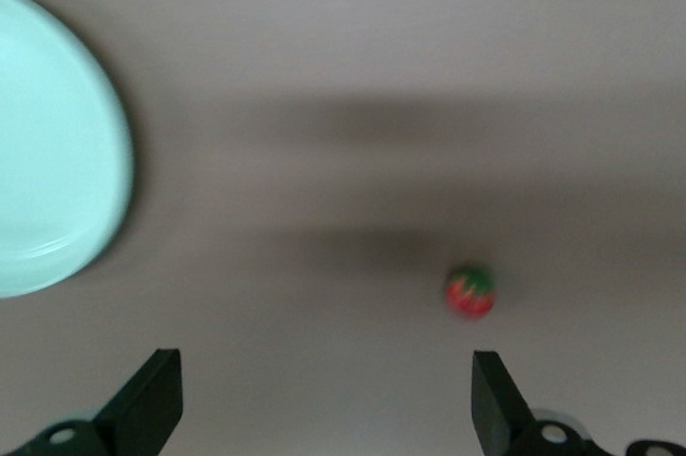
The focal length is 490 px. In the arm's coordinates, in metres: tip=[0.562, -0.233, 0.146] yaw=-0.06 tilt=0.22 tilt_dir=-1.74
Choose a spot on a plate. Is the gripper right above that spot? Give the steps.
Plate: at (41, 147)
Going straight down, the gripper lands at: (348, 198)
Error right in the picture ~ -0.191 m
Error up in the picture ~ 0.038 m
Picture right, in the arm's axes = (cos(yaw), sin(yaw)) = (cos(-0.06), sin(-0.06)) = (0.998, -0.060)
Picture up, in the arm's axes = (-sin(yaw), cos(yaw)) = (0.060, 0.998)
Move = error right * picture right + error up * picture up = -0.191 * (0.998, -0.060) + 0.038 * (0.060, 0.998) = (-0.188, 0.049) m
Goal = tip + move = (0.562, -0.233) + (-0.188, 0.049) = (0.374, -0.184) m
Length of the move = sqrt((-0.188)**2 + 0.049**2) = 0.194 m
Lined up (within 0.02 m)? 0.194 >= 0.02, so no
